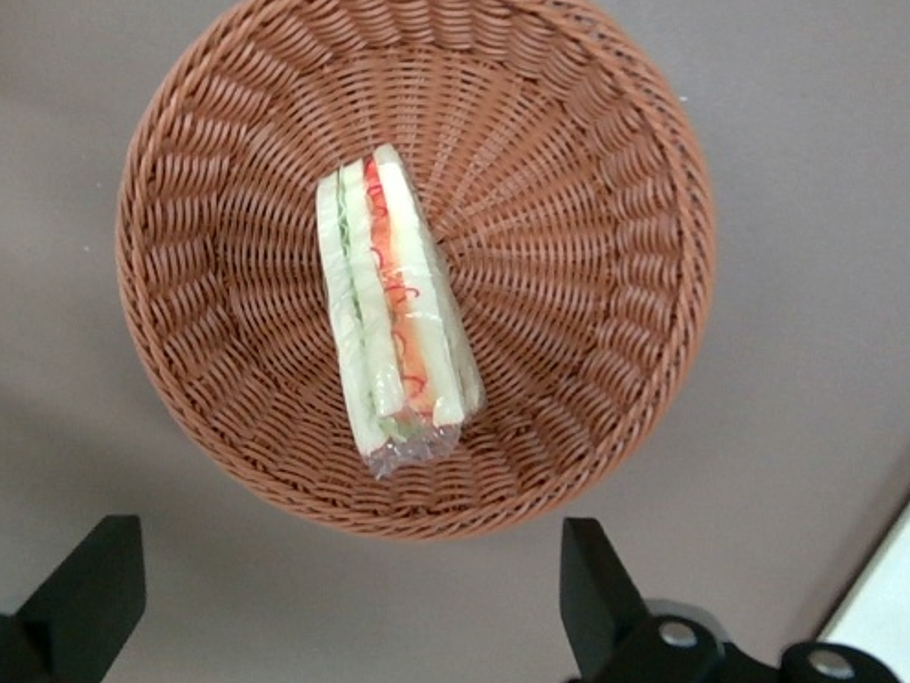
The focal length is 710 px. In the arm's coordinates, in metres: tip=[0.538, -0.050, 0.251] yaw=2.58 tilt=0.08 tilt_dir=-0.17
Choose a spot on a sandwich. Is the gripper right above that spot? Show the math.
Sandwich: at (391, 318)
Where the gripper would land: (402, 362)
Gap right in the image ≈ -0.005 m
Gap up in the image ≈ 0.014 m
Image right, in the arm's axes = (cos(yaw), sin(yaw)) = (cos(2.58), sin(2.58)) = (-0.846, 0.533)
Image up, in the arm's axes = (-sin(yaw), cos(yaw)) = (-0.533, -0.846)
Move = gap right × image right + gap up × image up = -0.005 × (-0.846, 0.533) + 0.014 × (-0.533, -0.846) = (-0.003, -0.015) m
Goal = tip + move = (0.538, -0.050) + (-0.003, -0.015) = (0.535, -0.065) m
Length of the move = √((-0.003)² + (-0.015)²) = 0.015 m
Lined up (within 0.02 m)? 0.015 < 0.02, so yes
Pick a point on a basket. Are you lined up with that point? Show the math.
Basket: at (188, 217)
Where the gripper would land: (402, 362)
Gap right in the image ≈ -0.120 m
Gap up in the image ≈ 0.053 m
Image right, in the arm's axes = (cos(yaw), sin(yaw)) = (cos(2.58), sin(2.58)) = (-0.846, 0.533)
Image up, in the arm's axes = (-sin(yaw), cos(yaw)) = (-0.533, -0.846)
Move = gap right × image right + gap up × image up = -0.120 × (-0.846, 0.533) + 0.053 × (-0.533, -0.846) = (0.073, -0.109) m
Goal = tip + move = (0.538, -0.050) + (0.073, -0.109) = (0.611, -0.159) m
Length of the move = √(0.073² + (-0.109)²) = 0.131 m
Lined up (within 0.02 m)? 0.131 ≥ 0.02, so no
